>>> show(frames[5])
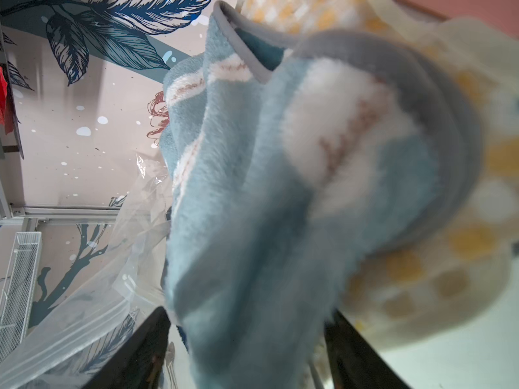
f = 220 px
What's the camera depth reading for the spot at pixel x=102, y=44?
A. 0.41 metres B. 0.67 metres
A. 0.41 metres
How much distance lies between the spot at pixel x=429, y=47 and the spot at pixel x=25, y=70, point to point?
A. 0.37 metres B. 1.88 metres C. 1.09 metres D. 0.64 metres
D. 0.64 metres
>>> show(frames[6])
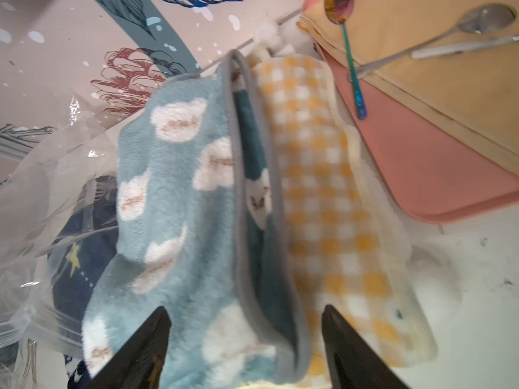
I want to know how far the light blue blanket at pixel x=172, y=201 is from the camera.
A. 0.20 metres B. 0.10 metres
A. 0.20 metres
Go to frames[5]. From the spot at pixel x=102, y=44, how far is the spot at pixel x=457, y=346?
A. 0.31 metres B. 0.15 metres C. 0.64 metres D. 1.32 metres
C. 0.64 metres
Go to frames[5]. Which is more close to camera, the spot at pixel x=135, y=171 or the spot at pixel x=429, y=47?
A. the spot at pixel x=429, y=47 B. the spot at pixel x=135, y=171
A. the spot at pixel x=429, y=47
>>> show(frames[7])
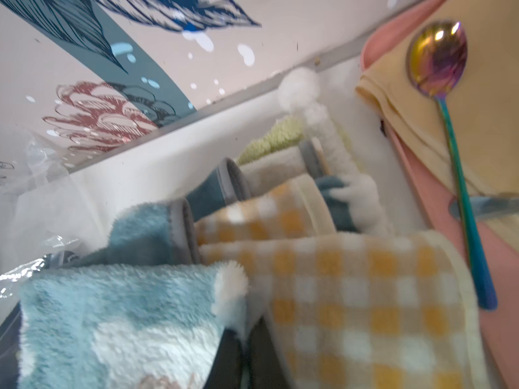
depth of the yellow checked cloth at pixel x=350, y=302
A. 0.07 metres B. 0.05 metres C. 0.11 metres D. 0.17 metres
C. 0.11 metres
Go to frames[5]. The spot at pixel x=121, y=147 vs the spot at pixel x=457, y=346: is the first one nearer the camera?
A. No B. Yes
A. No
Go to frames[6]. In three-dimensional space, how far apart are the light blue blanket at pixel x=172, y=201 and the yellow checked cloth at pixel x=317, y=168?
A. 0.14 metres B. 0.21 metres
A. 0.14 metres
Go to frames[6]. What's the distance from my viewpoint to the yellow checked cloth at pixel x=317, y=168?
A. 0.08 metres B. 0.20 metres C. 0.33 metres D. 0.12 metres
B. 0.20 metres
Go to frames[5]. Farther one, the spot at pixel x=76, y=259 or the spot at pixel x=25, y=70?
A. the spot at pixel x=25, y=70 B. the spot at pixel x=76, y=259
B. the spot at pixel x=76, y=259
